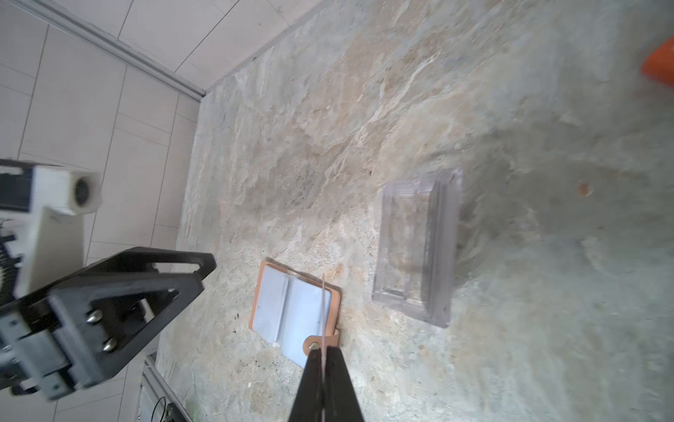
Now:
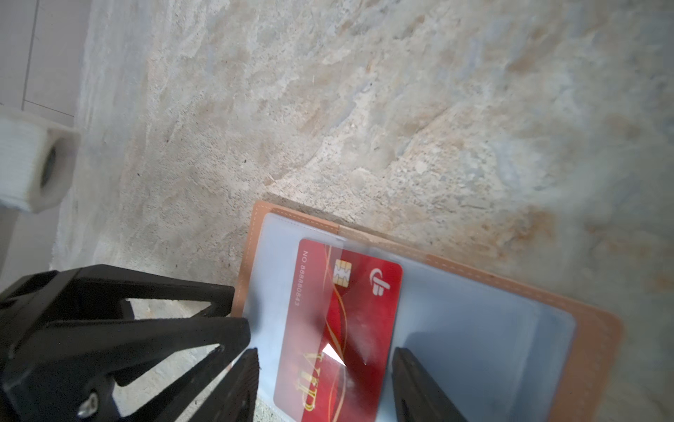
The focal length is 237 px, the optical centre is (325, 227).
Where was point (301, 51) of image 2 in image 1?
[281, 208]
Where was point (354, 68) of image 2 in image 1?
[296, 217]
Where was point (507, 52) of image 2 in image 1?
[331, 216]
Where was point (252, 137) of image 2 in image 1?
[265, 241]
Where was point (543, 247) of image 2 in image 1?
[341, 274]
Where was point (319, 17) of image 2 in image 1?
[286, 197]
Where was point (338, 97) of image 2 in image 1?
[292, 227]
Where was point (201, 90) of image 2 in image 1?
[245, 220]
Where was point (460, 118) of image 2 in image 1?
[323, 235]
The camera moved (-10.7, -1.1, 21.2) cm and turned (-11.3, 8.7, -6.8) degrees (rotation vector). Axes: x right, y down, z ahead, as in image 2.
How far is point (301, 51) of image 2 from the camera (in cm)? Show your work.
In image 1: (281, 208)
Lens distortion: small, but non-square pixels can throw off triangulation
Depth by eye ~ 14.7 cm
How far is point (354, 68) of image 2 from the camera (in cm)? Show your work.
In image 1: (296, 217)
Lens distortion: small, but non-square pixels can throw off triangulation
Depth by eye ~ 12.8 cm
